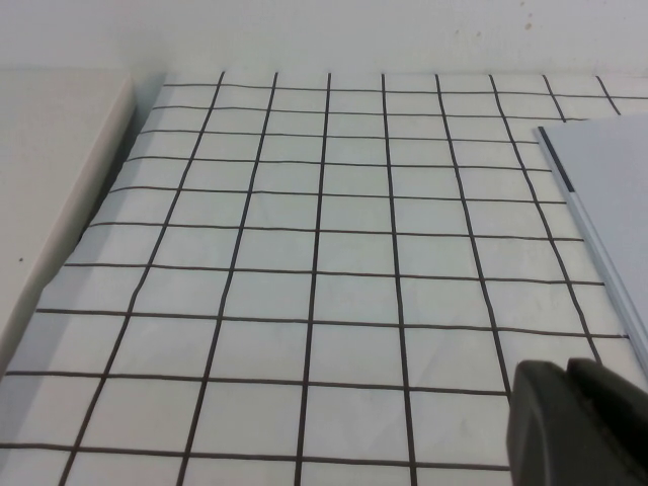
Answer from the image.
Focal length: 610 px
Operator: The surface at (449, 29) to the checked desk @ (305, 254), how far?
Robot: About 29.5 cm
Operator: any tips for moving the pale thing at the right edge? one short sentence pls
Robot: get a better view of it first, then grip it gently by an edge.
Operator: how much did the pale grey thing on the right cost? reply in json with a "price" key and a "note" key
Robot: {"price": null, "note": "can't tell the price from a photo"}
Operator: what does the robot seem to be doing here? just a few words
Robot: no clear task, just over a tabletop
